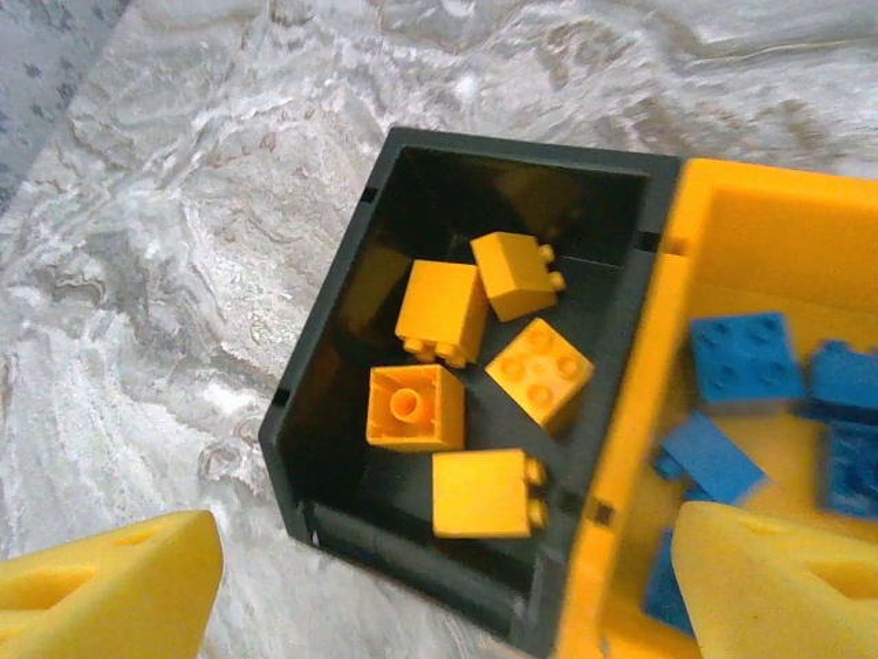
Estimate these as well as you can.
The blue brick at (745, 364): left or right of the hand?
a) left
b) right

b) right

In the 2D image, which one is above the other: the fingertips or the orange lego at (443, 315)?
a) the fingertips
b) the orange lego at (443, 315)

b) the orange lego at (443, 315)

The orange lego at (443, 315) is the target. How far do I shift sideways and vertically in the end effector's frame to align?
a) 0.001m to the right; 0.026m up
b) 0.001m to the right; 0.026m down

b) 0.001m to the right; 0.026m down

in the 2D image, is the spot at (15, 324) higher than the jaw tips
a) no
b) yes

b) yes

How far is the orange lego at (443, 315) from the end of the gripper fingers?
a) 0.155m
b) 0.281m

a) 0.155m

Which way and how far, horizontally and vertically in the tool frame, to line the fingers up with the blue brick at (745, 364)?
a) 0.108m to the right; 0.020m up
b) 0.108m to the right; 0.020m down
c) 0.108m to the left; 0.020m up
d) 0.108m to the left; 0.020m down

b) 0.108m to the right; 0.020m down

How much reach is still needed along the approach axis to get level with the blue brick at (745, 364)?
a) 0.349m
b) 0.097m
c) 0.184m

b) 0.097m

